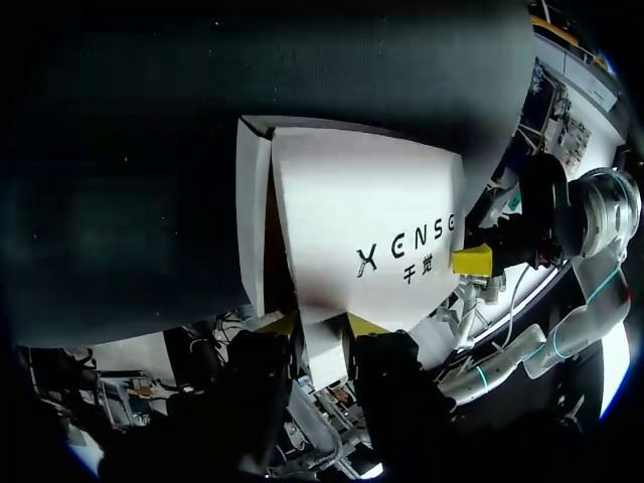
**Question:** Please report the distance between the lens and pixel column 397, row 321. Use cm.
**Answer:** 14.9

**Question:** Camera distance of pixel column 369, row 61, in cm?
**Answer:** 10.1

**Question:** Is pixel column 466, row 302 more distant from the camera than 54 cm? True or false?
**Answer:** True.

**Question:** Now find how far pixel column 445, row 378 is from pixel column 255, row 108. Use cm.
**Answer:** 510.3

